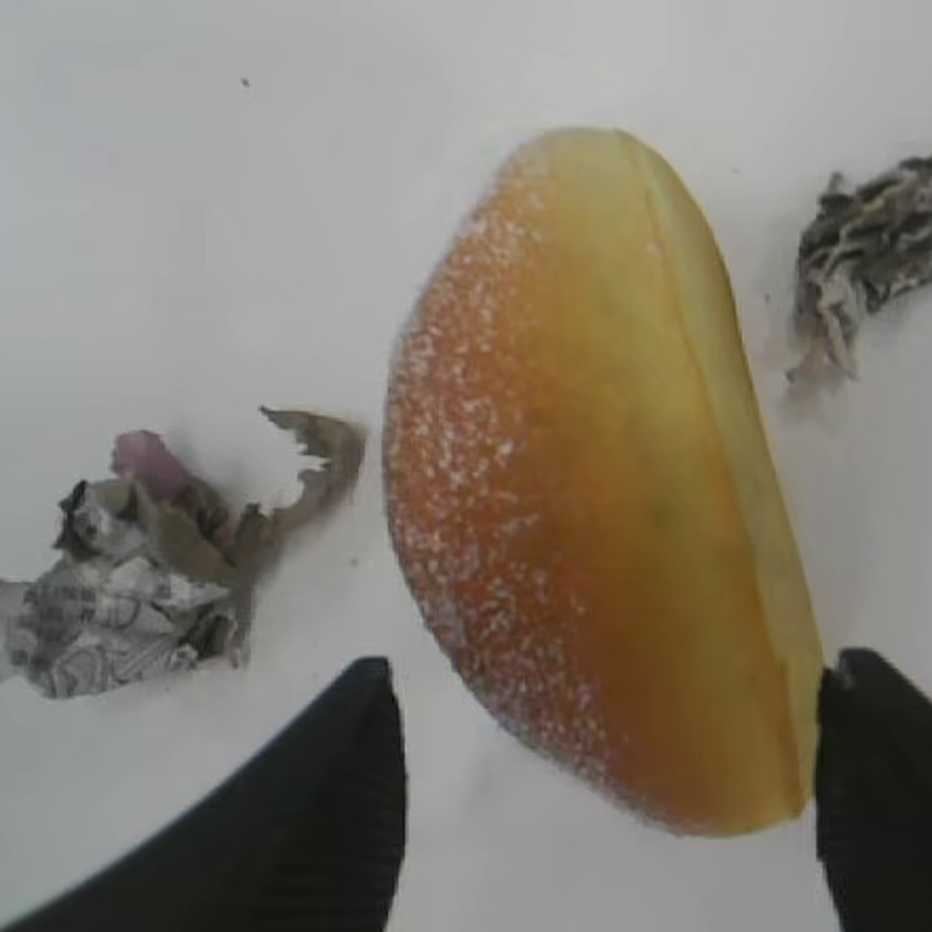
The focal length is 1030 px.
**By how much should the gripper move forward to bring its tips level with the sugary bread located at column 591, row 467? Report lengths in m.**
Looks like 0.034 metres.

